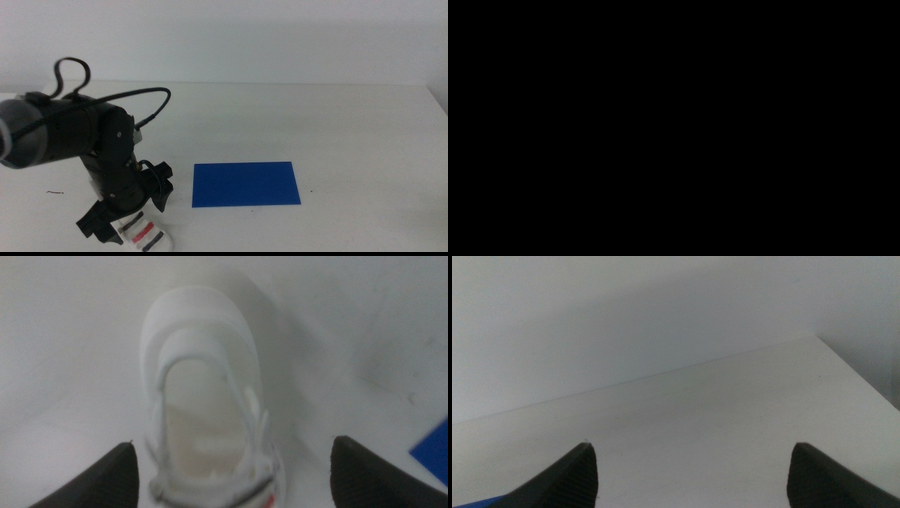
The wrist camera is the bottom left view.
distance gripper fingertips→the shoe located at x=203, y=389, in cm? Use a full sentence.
Measured at the fingertips, my distance to the shoe located at x=203, y=389 is 4.0 centimetres.
